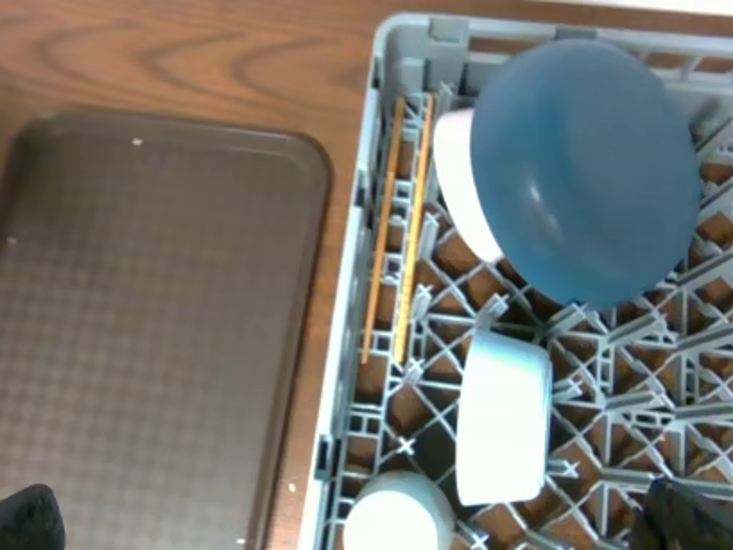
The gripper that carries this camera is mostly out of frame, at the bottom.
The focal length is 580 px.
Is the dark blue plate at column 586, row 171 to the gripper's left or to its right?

right

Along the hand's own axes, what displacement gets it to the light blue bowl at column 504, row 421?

right: 9.9cm, down: 13.1cm, forward: 22.3cm

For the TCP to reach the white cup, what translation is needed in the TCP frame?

right: 3.5cm, down: 20.0cm, forward: 20.1cm

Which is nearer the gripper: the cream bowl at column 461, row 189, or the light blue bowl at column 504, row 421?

the light blue bowl

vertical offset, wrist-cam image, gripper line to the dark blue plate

up: 0.4cm

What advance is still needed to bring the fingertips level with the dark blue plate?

30.6cm

